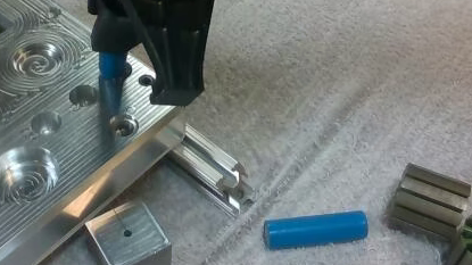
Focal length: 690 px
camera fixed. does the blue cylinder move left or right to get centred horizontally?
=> Left
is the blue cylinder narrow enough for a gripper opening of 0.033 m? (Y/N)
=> Y
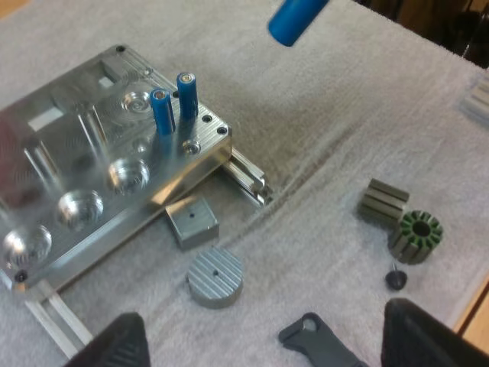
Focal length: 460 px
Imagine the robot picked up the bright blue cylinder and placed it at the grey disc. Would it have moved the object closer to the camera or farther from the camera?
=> Farther
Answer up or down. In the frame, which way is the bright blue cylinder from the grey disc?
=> Up
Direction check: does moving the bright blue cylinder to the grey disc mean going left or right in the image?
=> Left
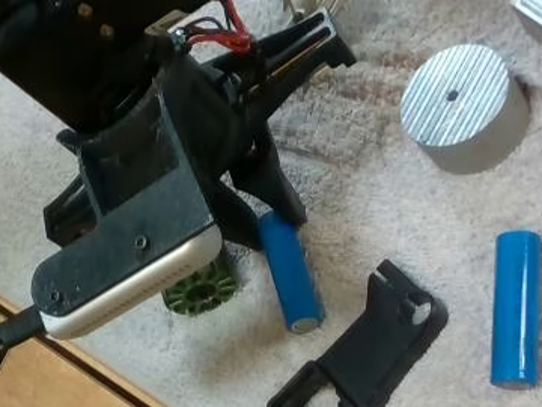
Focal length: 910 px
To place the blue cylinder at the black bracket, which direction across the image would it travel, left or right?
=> Left
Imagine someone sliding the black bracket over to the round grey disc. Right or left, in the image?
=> Right
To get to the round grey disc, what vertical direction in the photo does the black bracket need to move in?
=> Up
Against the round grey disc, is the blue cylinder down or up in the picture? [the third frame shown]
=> Down
